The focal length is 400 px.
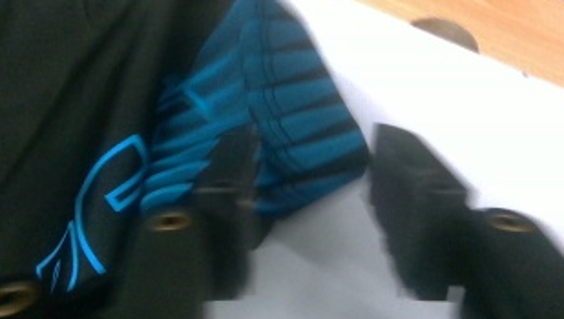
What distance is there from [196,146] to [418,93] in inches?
4.54

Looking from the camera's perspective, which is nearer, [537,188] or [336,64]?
[537,188]

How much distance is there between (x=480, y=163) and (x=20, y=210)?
0.209 meters

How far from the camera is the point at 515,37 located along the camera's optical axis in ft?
0.780

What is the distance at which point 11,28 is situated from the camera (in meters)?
0.222

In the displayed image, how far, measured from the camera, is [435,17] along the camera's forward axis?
0.245 m

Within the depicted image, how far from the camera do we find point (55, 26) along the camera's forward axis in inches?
8.69

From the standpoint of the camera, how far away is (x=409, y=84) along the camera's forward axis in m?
0.205

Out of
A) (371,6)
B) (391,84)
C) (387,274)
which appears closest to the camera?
(387,274)

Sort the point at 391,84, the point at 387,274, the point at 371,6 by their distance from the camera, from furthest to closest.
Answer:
1. the point at 371,6
2. the point at 391,84
3. the point at 387,274

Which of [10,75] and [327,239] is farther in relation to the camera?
[10,75]

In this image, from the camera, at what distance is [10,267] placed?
162 millimetres

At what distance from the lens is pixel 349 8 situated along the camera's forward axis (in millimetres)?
228

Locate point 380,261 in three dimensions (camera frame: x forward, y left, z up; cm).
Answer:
(16.7, -4.1, -4.2)

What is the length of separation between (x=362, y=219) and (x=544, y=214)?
8.0 centimetres

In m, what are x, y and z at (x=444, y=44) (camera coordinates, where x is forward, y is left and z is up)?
(0.216, -0.089, 0.064)

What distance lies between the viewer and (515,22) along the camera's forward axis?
242mm

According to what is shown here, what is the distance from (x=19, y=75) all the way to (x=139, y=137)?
0.091m

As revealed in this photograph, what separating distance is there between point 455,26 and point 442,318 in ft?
0.560

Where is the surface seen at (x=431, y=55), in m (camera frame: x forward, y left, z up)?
(0.213, -0.081, 0.057)

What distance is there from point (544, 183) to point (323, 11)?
0.143 m

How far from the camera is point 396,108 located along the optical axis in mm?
199

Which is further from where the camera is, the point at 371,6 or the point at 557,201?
the point at 371,6
